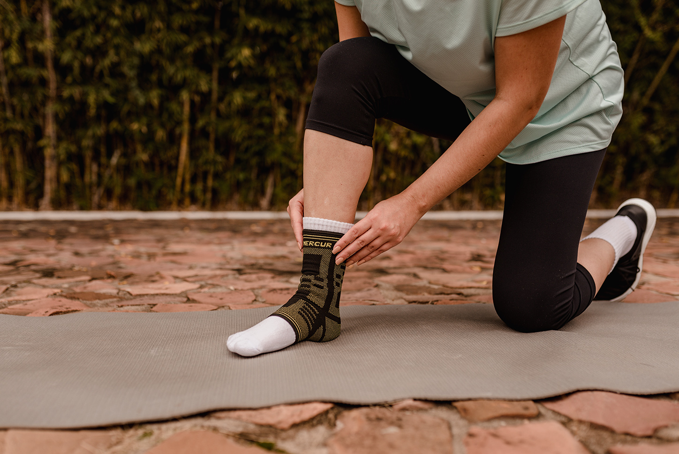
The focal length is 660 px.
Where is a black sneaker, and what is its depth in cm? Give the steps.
Position in the image: (635, 256)
Edges: (614, 300), (645, 201)
Size in the image = √((645 - 614)² + (300 - 201)²) = 104 px
True size ≈ 21.1 cm
Depth = focal length × true size / size in the image = 660 × 21.1 / 104 = 133.9 cm
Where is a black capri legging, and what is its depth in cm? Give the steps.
Position in the image: (528, 186)
Edges: (330, 48), (593, 294)
Size in the image = √((593 - 330)² + (294 - 48)²) = 360 px
True size ≈ 59.8 cm
Depth = focal length × true size / size in the image = 660 × 59.8 / 360 = 109.6 cm
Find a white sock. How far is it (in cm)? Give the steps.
Position in the image: (276, 325)
Edges: (251, 355), (332, 220)
Size in the image = √((332 - 251)² + (355 - 220)²) = 157 px
True size ≈ 23.3 cm
Depth = focal length × true size / size in the image = 660 × 23.3 / 157 = 97.9 cm
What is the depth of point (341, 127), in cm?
101.1
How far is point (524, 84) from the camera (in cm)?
94.8
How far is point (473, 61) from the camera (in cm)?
98.5
